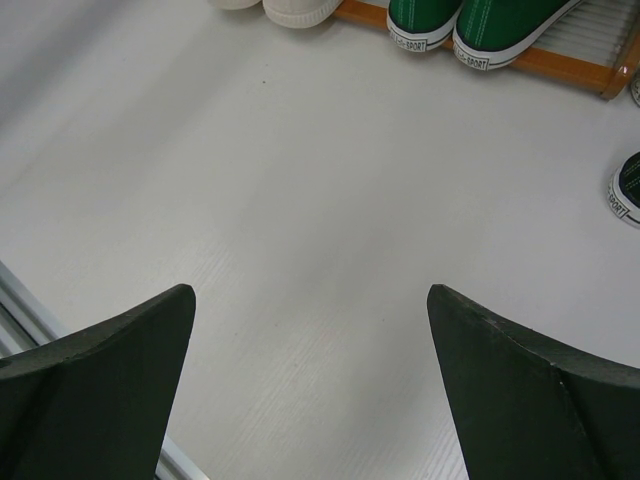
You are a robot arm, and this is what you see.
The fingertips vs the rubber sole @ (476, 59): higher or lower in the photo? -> lower
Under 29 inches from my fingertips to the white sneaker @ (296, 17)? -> yes
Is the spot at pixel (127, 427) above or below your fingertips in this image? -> below
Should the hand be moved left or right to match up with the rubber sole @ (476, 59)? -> right
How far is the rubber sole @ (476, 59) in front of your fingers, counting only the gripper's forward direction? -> 10.9 inches
